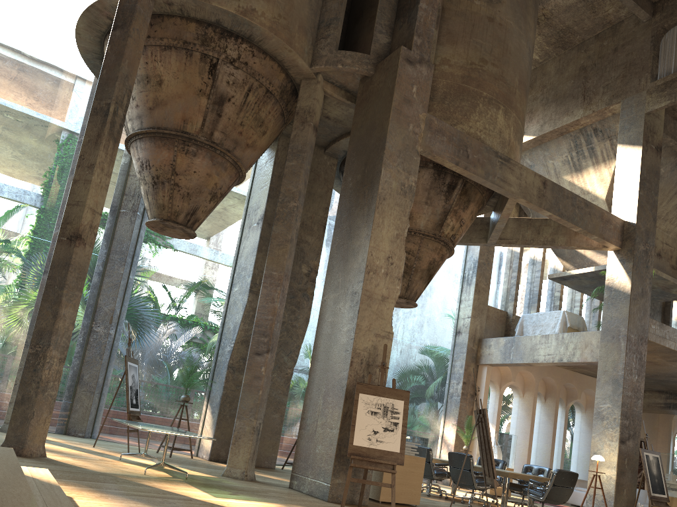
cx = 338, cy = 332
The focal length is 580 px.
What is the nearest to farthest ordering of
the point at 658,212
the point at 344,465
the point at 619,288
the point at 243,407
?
the point at 344,465, the point at 243,407, the point at 619,288, the point at 658,212

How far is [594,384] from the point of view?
59.2 ft

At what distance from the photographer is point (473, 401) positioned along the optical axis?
15741 mm

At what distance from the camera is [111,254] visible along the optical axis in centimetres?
1153

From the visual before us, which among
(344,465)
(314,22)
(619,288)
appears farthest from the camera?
(619,288)

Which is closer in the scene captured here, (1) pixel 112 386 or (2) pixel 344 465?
(2) pixel 344 465

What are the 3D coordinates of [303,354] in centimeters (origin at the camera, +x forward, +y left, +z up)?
(4869, 296, -186)

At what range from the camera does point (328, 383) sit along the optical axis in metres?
7.94

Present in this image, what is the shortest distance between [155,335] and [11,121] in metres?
18.2

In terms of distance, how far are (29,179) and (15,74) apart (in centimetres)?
763

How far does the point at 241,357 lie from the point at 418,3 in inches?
257

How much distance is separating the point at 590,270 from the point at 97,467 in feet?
43.4

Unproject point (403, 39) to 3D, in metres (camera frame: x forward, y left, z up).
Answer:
(8.78, -0.98, 4.43)

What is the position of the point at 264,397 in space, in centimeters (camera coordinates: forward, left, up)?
(860, 109, -97)

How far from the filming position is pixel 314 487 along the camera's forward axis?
25.1ft

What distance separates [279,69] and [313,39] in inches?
28.2

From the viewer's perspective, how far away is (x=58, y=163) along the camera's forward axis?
4137 cm

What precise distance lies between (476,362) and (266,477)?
8.42 m

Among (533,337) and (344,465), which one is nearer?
(344,465)

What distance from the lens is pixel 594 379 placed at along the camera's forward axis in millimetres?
18029

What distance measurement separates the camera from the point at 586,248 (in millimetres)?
12718

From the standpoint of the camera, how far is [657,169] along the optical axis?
12.8 meters

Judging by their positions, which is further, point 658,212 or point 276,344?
point 658,212
